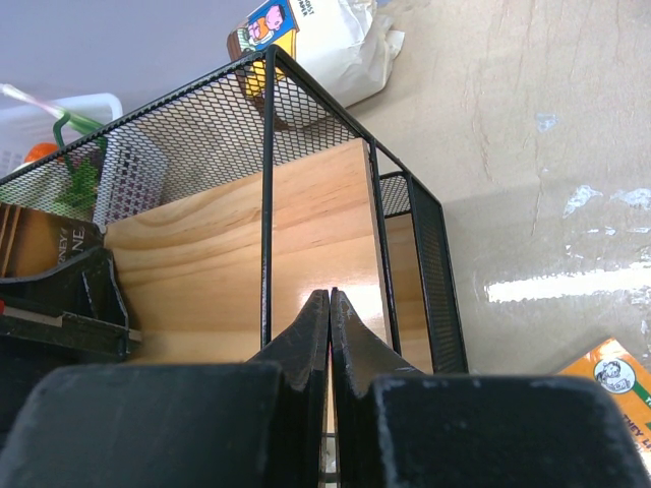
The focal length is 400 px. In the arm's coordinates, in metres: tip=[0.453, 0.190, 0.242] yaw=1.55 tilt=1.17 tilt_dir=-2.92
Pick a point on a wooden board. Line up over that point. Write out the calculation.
Wooden board: at (186, 253)
Where the gripper would land: (388, 309)
Gap right in the image ≈ -0.140 m
Gap up in the image ≈ 0.042 m
Image right, in the arm's axes = (cos(yaw), sin(yaw)) = (cos(1.55), sin(1.55)) = (0.021, 1.000)
Image up, in the arm's axes = (-sin(yaw), cos(yaw)) = (-1.000, 0.021)
Move = gap right × image right + gap up × image up = -0.140 × (0.021, 1.000) + 0.042 × (-1.000, 0.021) = (-0.045, -0.139) m
Goal = tip + move = (0.453, 0.190) + (-0.045, -0.139) = (0.408, 0.051) m
Length of the move = √((-0.045)² + (-0.139)²) = 0.146 m
Lined up to begin with (within 0.02 m)? 0.146 ≥ 0.02, so no
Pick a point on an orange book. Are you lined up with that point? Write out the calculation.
Orange book: at (608, 363)
Where the gripper would land: (388, 309)
Gap right in the image ≈ 0.099 m
Gap up in the image ≈ -0.030 m
Image right, in the arm's axes = (cos(yaw), sin(yaw)) = (cos(1.55), sin(1.55)) = (0.021, 1.000)
Image up, in the arm's axes = (-sin(yaw), cos(yaw)) = (-1.000, 0.021)
Move = gap right × image right + gap up × image up = 0.099 × (0.021, 1.000) + (-0.030) × (-1.000, 0.021) = (0.032, 0.098) m
Goal = tip + move = (0.453, 0.190) + (0.032, 0.098) = (0.485, 0.288) m
Length of the move = √(0.032² + 0.098²) = 0.103 m
Lined up (within 0.02 m)? 0.103 ≥ 0.02, so no
